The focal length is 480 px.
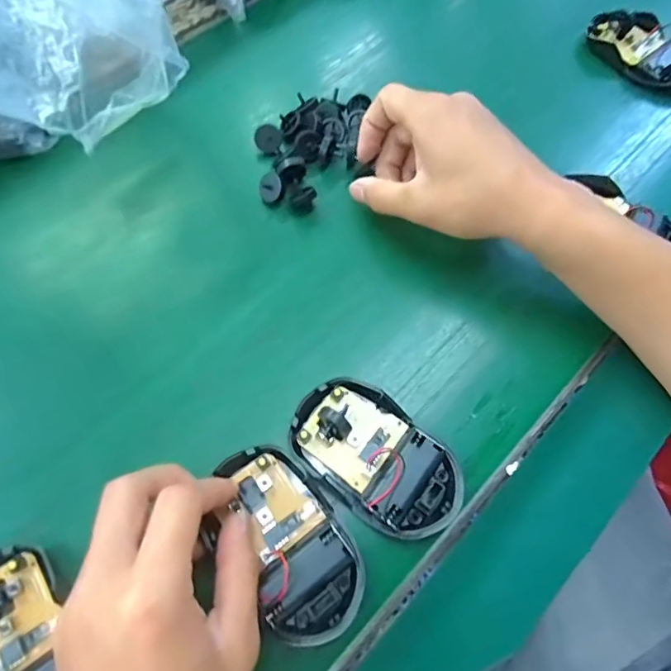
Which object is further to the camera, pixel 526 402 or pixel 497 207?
pixel 526 402

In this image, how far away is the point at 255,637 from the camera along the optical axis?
0.659 ft

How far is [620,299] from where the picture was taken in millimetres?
257

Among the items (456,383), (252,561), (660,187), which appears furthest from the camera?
(660,187)

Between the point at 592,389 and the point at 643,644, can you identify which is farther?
the point at 643,644

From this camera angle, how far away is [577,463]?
26.6cm

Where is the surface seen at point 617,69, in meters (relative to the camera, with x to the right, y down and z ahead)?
(0.233, -0.220, 0.394)

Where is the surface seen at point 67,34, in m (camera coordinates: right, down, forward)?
(-0.166, -0.187, 0.296)

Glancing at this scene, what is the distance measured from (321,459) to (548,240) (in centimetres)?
17.0

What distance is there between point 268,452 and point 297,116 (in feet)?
0.796

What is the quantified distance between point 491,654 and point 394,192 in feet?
0.824

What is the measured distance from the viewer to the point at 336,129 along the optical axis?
34.9cm

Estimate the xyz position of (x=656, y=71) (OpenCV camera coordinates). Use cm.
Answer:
(25.7, -21.1, 38.2)

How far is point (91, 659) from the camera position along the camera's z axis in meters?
0.169

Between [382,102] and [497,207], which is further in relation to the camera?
[382,102]

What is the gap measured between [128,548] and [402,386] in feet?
0.541

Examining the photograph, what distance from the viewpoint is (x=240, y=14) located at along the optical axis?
41.5cm

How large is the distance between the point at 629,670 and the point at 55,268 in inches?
21.95

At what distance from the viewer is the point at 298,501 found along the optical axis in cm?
25.3

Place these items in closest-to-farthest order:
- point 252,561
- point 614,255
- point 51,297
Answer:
1. point 252,561
2. point 614,255
3. point 51,297

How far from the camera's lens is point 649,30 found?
15.81 inches

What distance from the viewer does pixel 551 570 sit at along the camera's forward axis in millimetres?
248

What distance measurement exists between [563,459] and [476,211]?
146 mm
